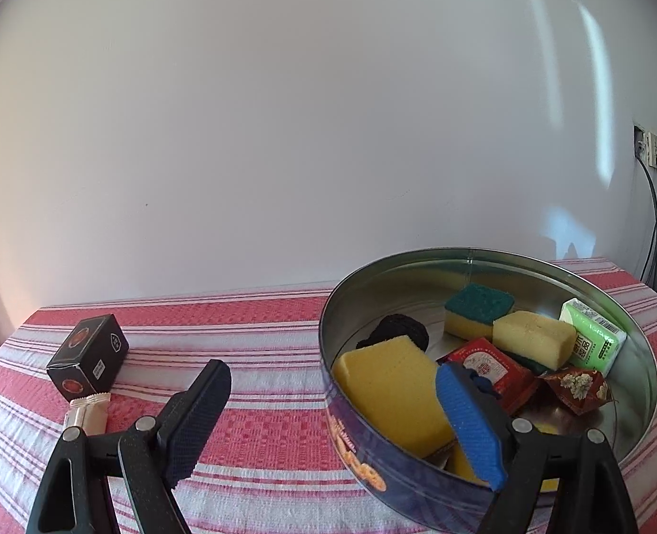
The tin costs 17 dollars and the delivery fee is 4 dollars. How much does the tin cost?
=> 17 dollars
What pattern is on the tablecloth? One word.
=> Striped
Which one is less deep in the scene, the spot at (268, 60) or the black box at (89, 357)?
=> black box at (89, 357)
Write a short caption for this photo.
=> Two black grippers reach over a table with a round tin of sponges and wrapped items.
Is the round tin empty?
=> No, it holds several items.
